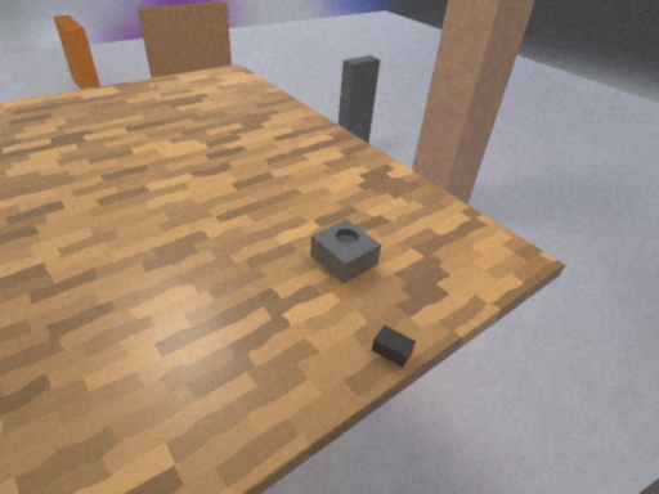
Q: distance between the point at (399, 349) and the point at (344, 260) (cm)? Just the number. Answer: 15.9
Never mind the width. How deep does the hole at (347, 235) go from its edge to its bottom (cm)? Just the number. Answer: 1.3
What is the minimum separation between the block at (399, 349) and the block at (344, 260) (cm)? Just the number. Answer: 10.8
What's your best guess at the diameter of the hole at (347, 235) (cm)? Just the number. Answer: 3.8
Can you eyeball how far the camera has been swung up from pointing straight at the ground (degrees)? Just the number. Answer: 50
